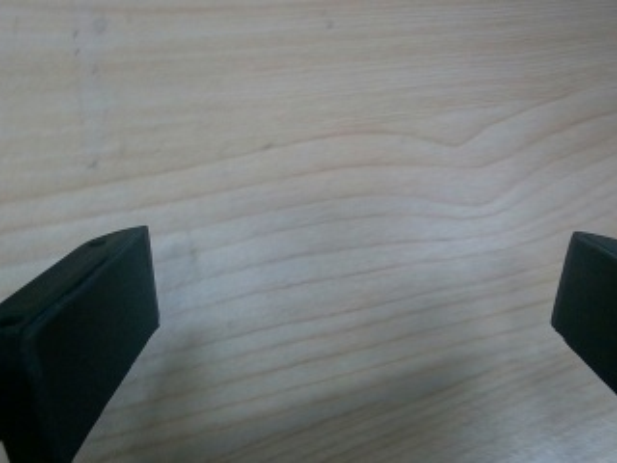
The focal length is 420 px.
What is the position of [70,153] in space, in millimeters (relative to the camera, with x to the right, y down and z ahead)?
(-78, -26, 138)

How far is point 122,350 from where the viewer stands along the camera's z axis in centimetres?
7.7

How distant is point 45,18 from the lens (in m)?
0.167

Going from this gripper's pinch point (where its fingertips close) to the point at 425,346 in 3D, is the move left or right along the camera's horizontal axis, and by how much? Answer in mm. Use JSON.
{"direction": "right", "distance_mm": 21}

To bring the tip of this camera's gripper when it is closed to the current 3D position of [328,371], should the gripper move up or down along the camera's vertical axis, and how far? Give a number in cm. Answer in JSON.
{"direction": "down", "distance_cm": 3.0}

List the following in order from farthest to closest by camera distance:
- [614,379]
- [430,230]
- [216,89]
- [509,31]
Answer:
[509,31] → [216,89] → [430,230] → [614,379]

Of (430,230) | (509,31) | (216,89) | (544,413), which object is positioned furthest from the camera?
(509,31)

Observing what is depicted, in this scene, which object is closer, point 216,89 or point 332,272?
point 332,272

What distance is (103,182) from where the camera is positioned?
0.133 metres

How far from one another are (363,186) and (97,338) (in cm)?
9.4

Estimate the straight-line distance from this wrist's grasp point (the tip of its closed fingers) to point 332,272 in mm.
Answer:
13

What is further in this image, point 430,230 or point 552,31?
point 552,31

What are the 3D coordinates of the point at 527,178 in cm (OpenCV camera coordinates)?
(7.7, -1.9, 14.6)

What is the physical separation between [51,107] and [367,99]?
0.112 meters

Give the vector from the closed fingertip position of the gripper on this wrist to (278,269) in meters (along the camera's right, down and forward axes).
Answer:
(-0.021, 0.004, 0.011)

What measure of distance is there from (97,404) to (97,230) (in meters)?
0.069

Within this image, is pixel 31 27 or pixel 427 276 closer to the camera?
pixel 427 276

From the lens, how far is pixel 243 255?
12.5 centimetres

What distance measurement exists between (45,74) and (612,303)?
0.603 ft

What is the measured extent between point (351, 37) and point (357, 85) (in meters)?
0.028

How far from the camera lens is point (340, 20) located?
0.178 meters

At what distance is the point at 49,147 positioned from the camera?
0.138 metres

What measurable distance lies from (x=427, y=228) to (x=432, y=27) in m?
0.100

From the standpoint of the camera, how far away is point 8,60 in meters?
0.155

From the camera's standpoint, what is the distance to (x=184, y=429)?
10.3cm

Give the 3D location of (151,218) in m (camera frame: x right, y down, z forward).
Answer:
(-0.048, -0.004, 0.129)

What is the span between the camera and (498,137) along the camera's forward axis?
0.153m
